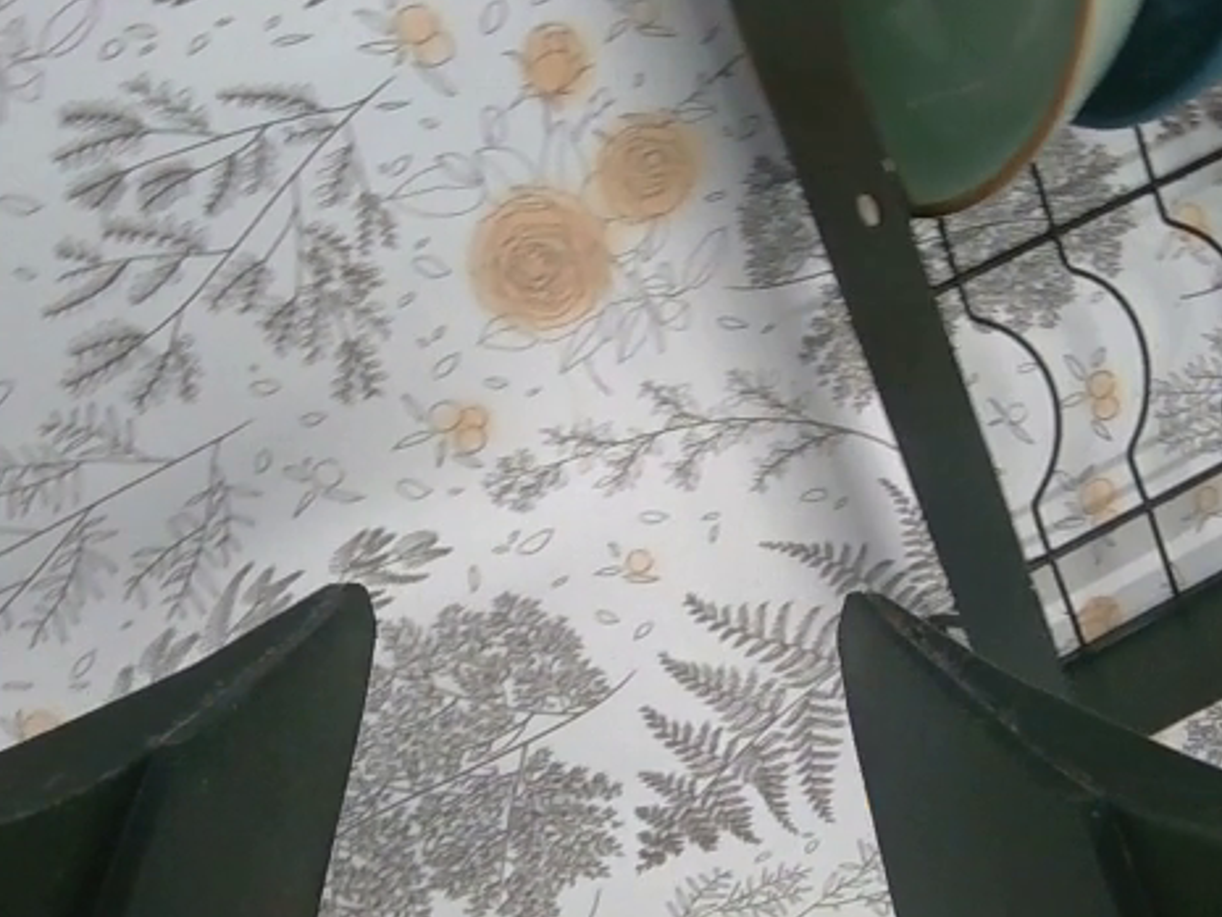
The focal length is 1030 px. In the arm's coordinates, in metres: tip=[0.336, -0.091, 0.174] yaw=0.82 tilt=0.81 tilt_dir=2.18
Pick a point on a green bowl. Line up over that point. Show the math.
Green bowl: at (976, 6)
Where the gripper would land: (494, 499)
Gap right in the picture ≈ 0.101 m
Gap up in the picture ≈ 0.119 m
Picture right, in the arm's axes = (cos(yaw), sin(yaw)) = (cos(0.82), sin(0.82)) = (0.682, 0.731)
Picture up, in the arm's axes = (-sin(yaw), cos(yaw)) = (-0.731, 0.682)
Move = gap right · picture right + gap up · picture up = 0.101 · (0.682, 0.731) + 0.119 · (-0.731, 0.682) = (-0.018, 0.155) m
Target = tip + move = (0.336, -0.091) + (-0.018, 0.155) = (0.318, 0.064) m
Distance to move = √((-0.018)² + 0.155²) = 0.156 m
Lined up already (within 0.02 m)? 0.156 ≥ 0.02, so no
